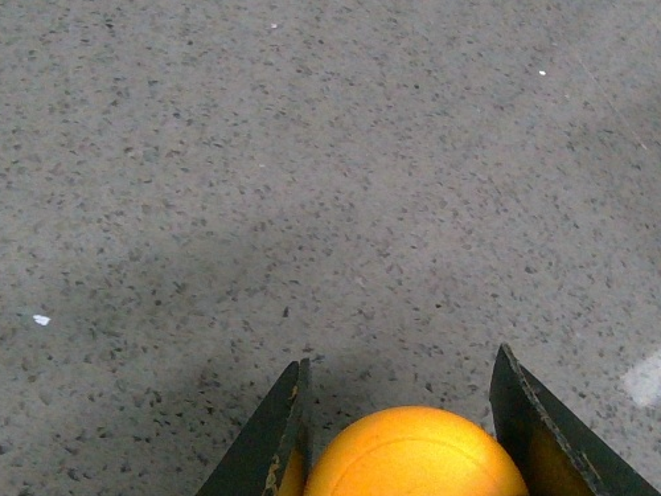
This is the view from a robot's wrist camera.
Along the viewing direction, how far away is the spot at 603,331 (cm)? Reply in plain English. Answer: The spot at 603,331 has a depth from the camera of 20.0 centimetres.
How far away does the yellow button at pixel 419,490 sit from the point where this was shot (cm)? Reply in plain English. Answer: The distance from the camera to the yellow button at pixel 419,490 is 7.5 centimetres.
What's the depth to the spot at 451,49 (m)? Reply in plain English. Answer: In this image, the depth of the spot at 451,49 is roughly 0.256 metres.
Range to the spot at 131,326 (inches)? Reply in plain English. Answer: Seen from the camera, the spot at 131,326 lies at a depth of 6.1 inches.
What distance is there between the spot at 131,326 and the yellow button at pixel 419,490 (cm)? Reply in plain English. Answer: The estimated distance from the yellow button at pixel 419,490 to the spot at 131,326 is 10.8 centimetres.
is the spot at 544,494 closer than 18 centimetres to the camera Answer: yes
